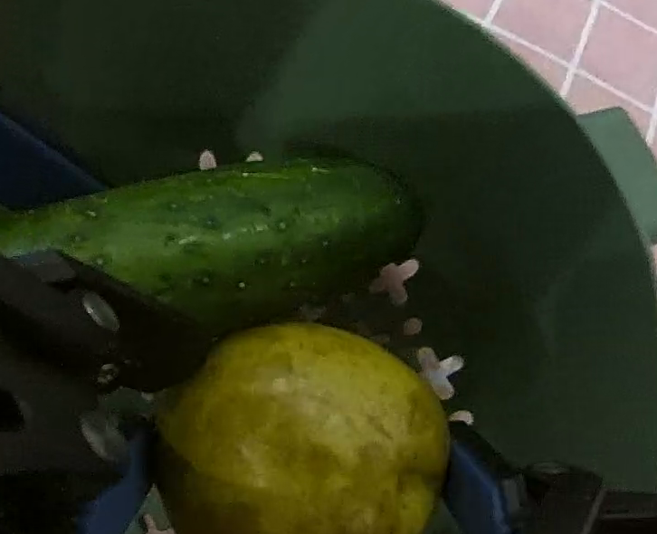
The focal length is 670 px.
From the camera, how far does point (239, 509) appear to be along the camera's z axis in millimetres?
107

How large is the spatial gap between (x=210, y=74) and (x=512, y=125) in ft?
0.262

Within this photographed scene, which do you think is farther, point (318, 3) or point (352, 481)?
point (318, 3)

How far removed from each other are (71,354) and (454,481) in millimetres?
72

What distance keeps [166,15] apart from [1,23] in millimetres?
42

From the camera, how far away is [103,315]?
0.322ft

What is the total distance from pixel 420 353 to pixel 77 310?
0.119 meters

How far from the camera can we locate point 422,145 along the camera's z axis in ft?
0.533

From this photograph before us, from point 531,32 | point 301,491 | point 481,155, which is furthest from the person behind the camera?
point 531,32

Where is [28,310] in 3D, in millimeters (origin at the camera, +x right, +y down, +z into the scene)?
(-37, 5, 79)

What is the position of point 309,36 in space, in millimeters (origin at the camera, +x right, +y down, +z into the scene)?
(-4, -56, 157)

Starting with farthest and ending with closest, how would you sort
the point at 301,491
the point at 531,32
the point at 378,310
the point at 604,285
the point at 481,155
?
1. the point at 531,32
2. the point at 378,310
3. the point at 481,155
4. the point at 604,285
5. the point at 301,491

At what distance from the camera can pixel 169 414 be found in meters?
0.118

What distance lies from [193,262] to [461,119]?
0.069 meters

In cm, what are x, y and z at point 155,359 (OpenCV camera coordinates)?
(-2.9, 1.6, 11.0)

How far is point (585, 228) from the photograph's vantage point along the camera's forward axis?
136 mm

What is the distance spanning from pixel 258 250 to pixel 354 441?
0.159 ft

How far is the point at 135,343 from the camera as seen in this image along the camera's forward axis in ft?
0.362

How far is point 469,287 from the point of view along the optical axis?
0.574 ft

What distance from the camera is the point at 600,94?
0.238 metres

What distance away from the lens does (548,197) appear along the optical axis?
0.143 m

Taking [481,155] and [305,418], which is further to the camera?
[481,155]

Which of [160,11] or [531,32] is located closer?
[160,11]
